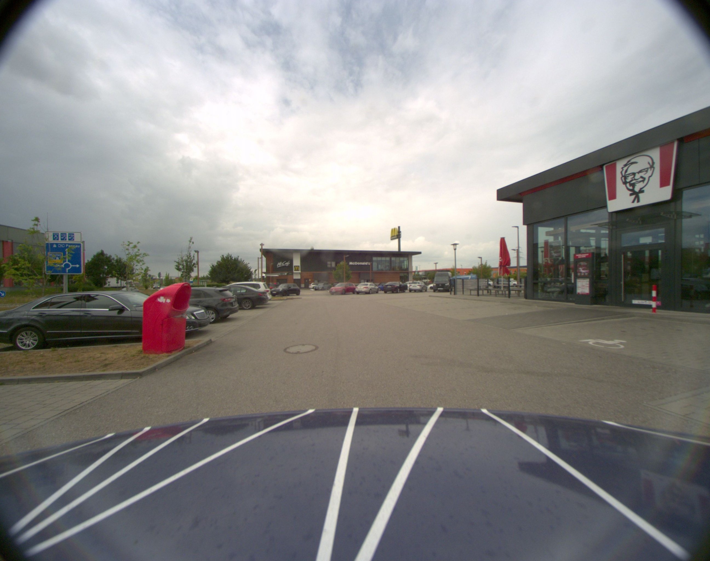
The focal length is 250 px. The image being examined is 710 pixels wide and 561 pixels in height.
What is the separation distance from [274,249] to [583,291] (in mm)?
54925

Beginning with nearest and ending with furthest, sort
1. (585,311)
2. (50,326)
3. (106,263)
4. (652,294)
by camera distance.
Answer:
(50,326), (652,294), (585,311), (106,263)

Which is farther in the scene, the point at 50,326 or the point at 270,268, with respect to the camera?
the point at 270,268

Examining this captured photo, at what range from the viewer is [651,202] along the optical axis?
8.74 meters

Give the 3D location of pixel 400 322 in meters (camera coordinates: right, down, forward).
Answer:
(1.63, 1.46, 9.23)

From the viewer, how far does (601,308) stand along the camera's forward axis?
1028cm

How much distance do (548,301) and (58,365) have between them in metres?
17.3

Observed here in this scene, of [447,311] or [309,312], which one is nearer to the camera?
[447,311]

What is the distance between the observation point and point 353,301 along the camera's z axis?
1852cm

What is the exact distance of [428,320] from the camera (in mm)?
9479

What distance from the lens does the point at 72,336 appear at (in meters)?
6.26

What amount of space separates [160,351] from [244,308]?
964cm

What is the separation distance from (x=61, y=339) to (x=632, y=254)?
18341mm

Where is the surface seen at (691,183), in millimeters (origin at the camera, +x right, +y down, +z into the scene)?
(10736, -3192, 7989)

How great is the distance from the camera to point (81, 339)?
6.25 meters

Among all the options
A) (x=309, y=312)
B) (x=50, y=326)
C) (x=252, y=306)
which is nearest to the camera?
(x=50, y=326)

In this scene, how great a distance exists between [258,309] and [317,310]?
4.37 metres

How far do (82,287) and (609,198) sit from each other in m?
62.6

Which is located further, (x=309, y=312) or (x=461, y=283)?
(x=461, y=283)

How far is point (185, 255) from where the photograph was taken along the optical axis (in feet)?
82.6

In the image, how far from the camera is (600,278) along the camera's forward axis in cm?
1063

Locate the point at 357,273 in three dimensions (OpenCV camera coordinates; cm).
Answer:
(26, -244, 6434)

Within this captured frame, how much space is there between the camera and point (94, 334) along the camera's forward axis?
632 cm
